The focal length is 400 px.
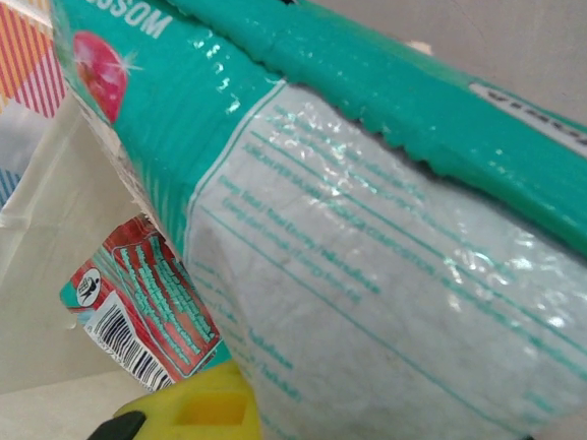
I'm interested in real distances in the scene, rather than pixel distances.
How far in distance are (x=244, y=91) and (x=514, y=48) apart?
399 millimetres

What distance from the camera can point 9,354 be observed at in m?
0.160

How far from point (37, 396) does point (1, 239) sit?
0.065 metres

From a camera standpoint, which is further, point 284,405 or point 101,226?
point 101,226

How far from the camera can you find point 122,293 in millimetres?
129

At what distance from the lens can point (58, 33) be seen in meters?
0.066

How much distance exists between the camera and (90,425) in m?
0.153

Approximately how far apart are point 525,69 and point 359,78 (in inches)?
15.00

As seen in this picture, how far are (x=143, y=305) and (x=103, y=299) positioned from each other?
0.053 feet

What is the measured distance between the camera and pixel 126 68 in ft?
0.198

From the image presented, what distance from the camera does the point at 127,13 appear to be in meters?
0.061

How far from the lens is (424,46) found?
1.294 ft

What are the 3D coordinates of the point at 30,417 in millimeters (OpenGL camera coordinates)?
(-99, -74, -151)

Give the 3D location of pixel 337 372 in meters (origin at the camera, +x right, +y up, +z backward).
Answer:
(0.006, -0.019, -0.051)

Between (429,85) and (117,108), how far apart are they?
0.151ft

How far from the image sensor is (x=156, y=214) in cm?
6.5

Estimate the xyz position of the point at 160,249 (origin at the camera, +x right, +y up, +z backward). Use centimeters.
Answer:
(-4.1, -0.9, -12.5)

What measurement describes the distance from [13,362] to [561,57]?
44.5 centimetres

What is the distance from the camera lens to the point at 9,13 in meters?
0.436

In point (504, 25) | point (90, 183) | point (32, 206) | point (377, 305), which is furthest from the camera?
point (504, 25)

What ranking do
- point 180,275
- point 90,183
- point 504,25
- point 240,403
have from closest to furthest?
point 240,403
point 180,275
point 90,183
point 504,25

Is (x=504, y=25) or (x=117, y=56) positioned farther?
(x=504, y=25)

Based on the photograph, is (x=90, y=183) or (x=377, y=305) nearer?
(x=377, y=305)
